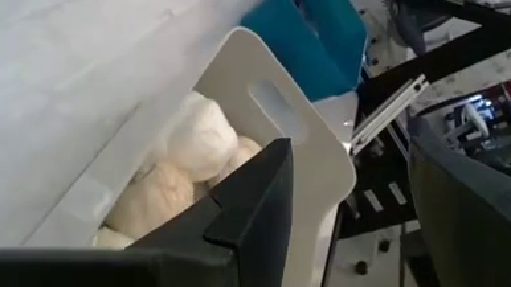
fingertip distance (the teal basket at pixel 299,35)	30.4 centimetres.
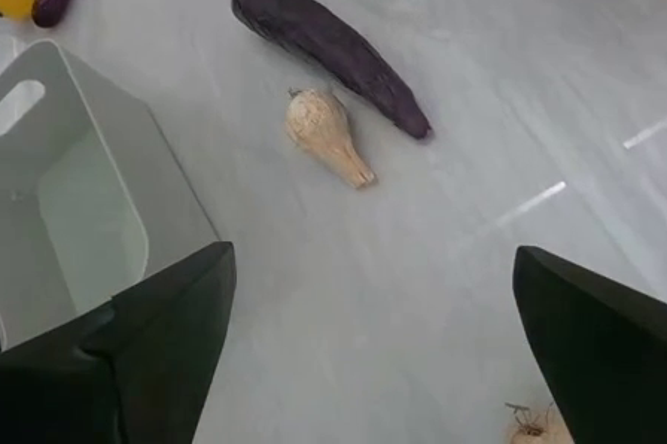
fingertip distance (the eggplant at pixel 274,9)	23.4 centimetres.
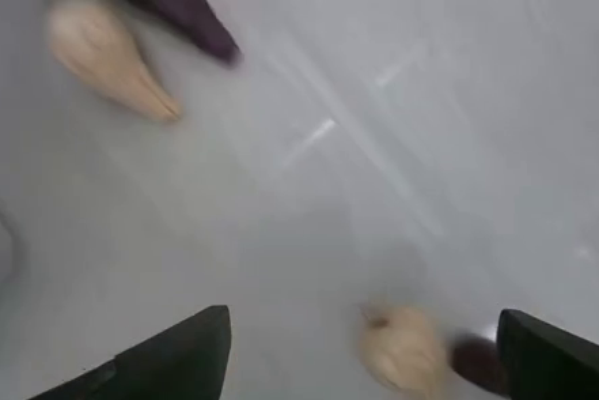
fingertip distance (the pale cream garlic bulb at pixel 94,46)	18.3 centimetres.
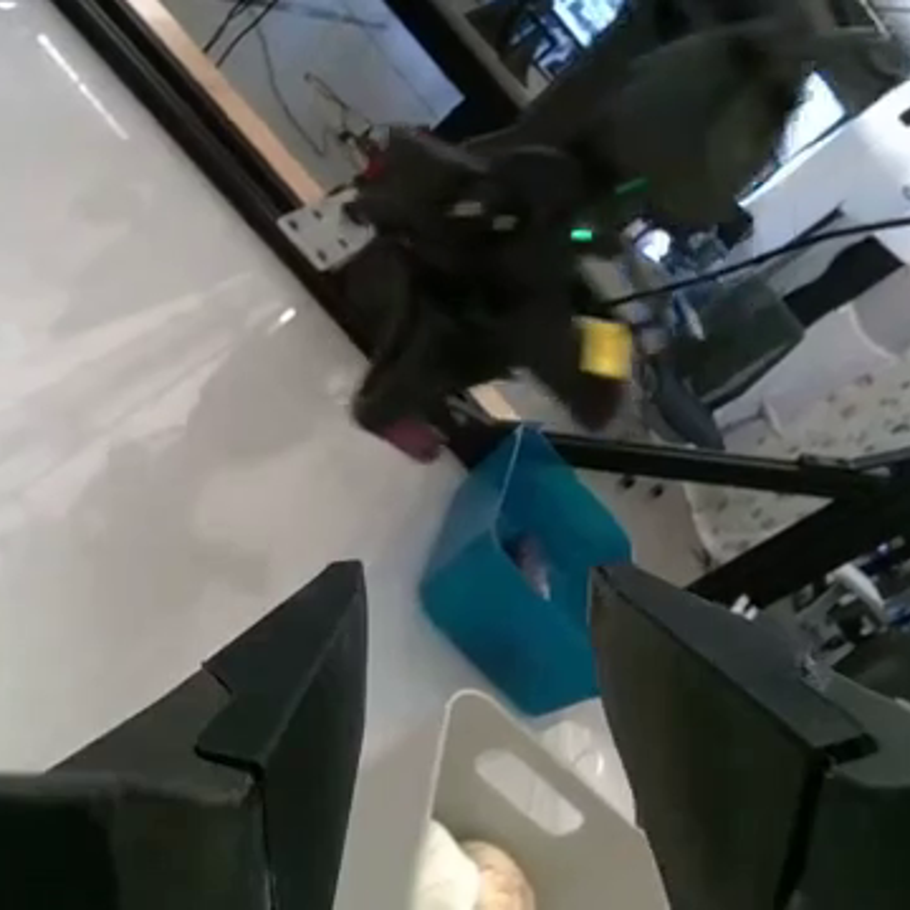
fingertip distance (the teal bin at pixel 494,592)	35.5 centimetres.
